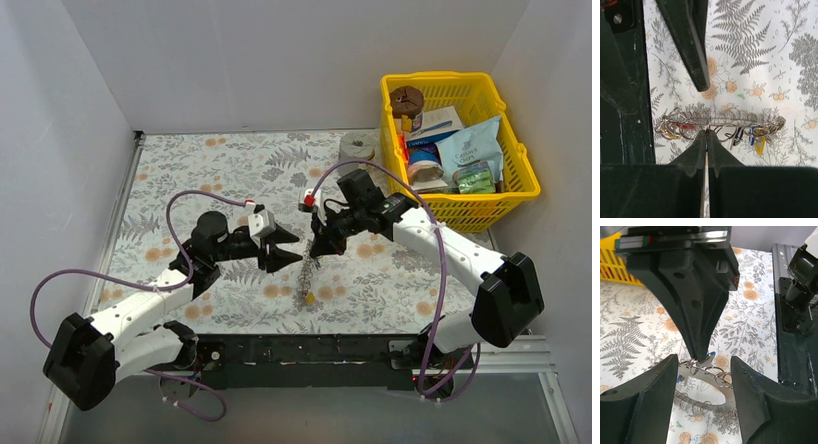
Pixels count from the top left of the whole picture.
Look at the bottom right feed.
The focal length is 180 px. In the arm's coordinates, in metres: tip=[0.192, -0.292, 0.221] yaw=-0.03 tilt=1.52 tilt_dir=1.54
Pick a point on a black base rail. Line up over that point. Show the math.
Black base rail: at (802, 321)
Where the gripper would land: (699, 418)
Offset right in the image ≈ 0.242 m
Offset up in the image ≈ 0.217 m
Image right, in the arm's axes = (cos(yaw), sin(yaw)) = (cos(-0.03), sin(-0.03)) = (1.000, -0.030)
Image up, in the arm's axes = (-sin(yaw), cos(yaw)) = (0.030, 1.000)
Move = offset right × image right + offset up × image up = 0.242 × (1.000, -0.030) + 0.217 × (0.030, 1.000) = (0.249, 0.210) m
New position = tip + move = (0.192, -0.292) + (0.249, 0.210) = (0.441, -0.082) m
Length of the move = √(0.249² + 0.210²) = 0.326 m
Lined up to begin with (within 0.02 m)? 0.326 ≥ 0.02, so no
